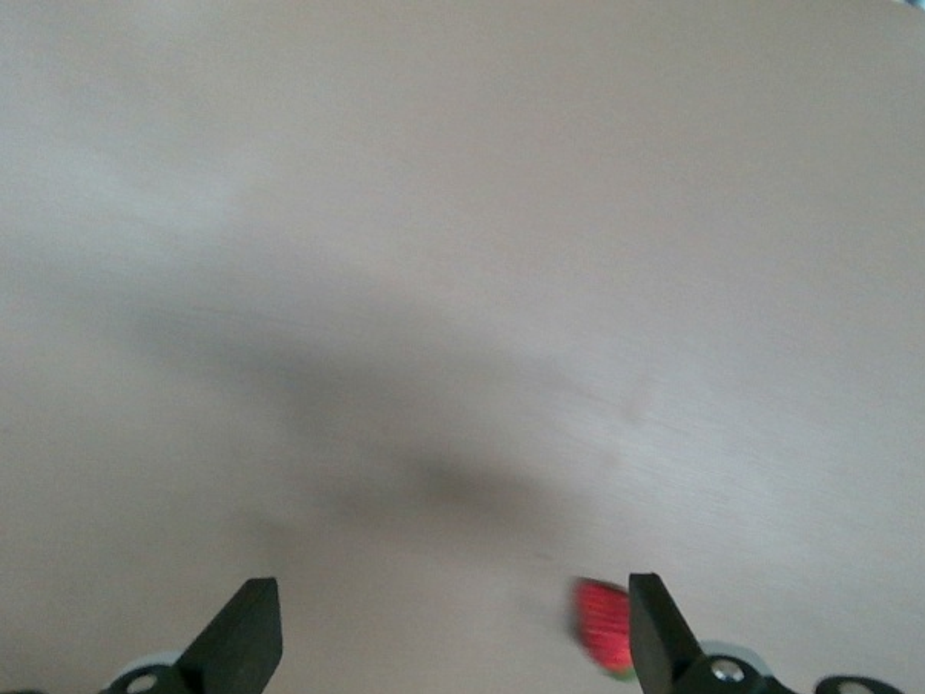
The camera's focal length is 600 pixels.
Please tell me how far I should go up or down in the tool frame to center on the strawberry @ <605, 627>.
Down by 4.8 cm.
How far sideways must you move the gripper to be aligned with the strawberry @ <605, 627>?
Right by 5.4 cm.
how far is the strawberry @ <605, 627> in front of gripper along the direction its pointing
6.1 cm.
